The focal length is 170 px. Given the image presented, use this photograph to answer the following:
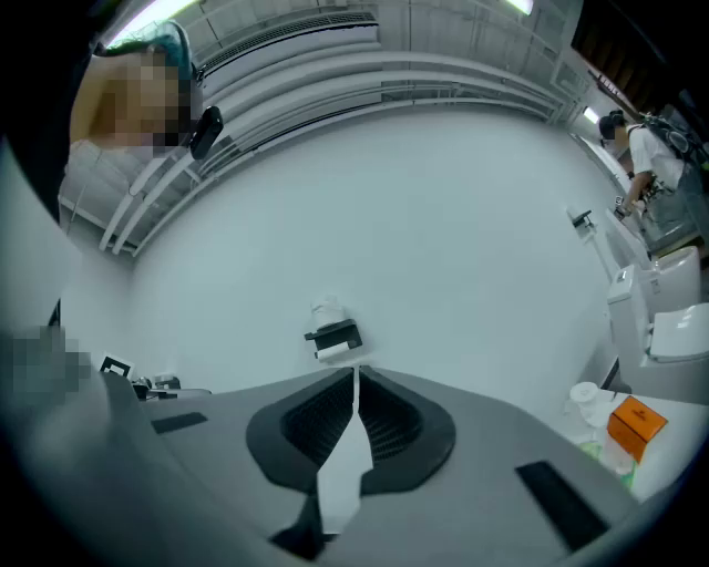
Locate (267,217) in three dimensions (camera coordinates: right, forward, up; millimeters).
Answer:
(-503, 865, 378)

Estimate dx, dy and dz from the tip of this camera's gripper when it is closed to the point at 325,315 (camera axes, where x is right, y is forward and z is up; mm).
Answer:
(-87, 412, -49)

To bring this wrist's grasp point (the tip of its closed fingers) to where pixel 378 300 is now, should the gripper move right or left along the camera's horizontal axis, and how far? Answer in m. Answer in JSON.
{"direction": "right", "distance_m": 0.096}

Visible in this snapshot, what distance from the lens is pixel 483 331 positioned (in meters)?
0.518

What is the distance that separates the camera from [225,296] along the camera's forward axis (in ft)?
2.478

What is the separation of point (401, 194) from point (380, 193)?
0.346 ft

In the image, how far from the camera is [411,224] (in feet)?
2.289

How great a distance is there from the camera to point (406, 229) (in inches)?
27.32

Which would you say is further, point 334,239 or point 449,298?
point 334,239

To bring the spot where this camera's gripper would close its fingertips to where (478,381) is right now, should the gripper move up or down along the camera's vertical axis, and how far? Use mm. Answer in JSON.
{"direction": "down", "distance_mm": 302}

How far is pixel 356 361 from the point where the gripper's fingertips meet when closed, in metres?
0.518

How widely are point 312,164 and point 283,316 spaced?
3.178 feet

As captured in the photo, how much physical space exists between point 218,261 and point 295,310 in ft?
2.109

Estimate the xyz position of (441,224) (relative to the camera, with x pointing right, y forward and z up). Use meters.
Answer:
(0.386, 0.674, 0.263)

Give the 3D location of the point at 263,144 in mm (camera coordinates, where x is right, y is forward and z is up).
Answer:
(-728, 1000, 1102)

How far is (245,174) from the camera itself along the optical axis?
43.05 inches

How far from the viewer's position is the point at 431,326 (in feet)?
1.842

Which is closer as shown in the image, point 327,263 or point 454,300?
point 454,300

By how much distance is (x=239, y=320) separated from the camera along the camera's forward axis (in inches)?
27.41

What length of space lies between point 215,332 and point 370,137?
1554 millimetres

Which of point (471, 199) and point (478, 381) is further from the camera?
point (471, 199)

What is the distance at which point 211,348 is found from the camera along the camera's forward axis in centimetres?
68.0

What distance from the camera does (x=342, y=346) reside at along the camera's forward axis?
20.04 inches

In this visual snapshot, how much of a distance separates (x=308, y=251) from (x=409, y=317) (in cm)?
51.5

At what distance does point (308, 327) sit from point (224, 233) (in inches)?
34.67
